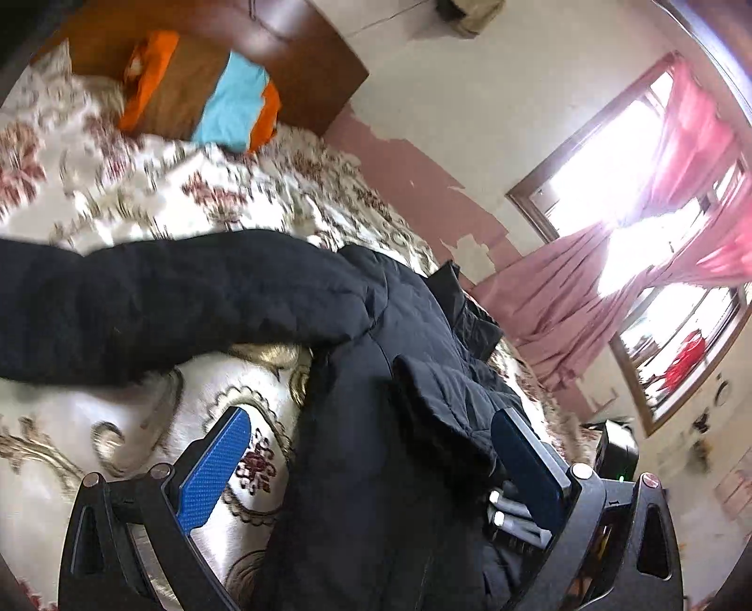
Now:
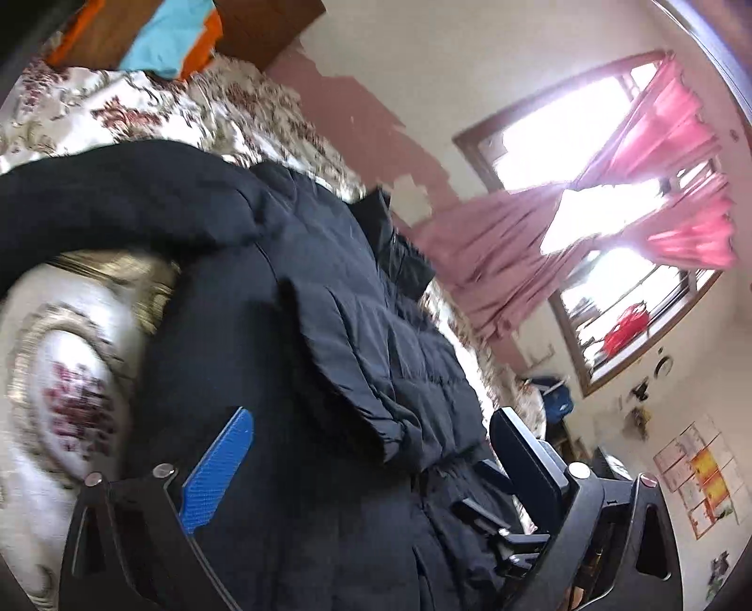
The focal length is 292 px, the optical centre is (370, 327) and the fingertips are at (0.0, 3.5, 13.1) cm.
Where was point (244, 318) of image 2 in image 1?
[371, 391]
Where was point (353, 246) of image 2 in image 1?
[434, 320]
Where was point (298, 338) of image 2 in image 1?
[415, 399]
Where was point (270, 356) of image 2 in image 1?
[388, 419]
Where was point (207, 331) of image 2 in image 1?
[347, 403]
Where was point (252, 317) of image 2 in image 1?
[376, 390]
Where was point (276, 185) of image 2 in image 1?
[370, 273]
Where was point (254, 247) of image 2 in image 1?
[367, 335]
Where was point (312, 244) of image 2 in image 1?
[406, 324]
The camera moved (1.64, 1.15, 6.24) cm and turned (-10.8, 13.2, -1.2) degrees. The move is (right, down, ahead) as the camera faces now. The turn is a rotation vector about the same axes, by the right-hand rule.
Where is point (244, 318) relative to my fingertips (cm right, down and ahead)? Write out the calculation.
In image 1: (371, 391)
Lens distortion: too large to triangulate
Depth by eye ≈ 13.7 cm
Right of the camera ≈ -6.4 cm
Down from the camera ≈ -0.5 cm
From the fingertips = (right, down, depth) - fingertips = (-6.4, -0.5, 13.7) - (0.0, 3.5, 13.1) = (-6.4, -4.0, 0.6) cm
Between the fingers? no
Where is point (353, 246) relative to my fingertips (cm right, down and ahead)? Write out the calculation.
In image 1: (434, 320)
Lens distortion: too large to triangulate
Depth by eye ≈ 33.0 cm
Right of the camera ≈ -2.0 cm
Down from the camera ≈ -9.5 cm
From the fingertips = (right, down, depth) - fingertips = (-2.0, -9.5, 33.0) - (0.0, 3.5, 13.1) = (-2.0, -13.0, 19.9) cm
Between the fingers? no
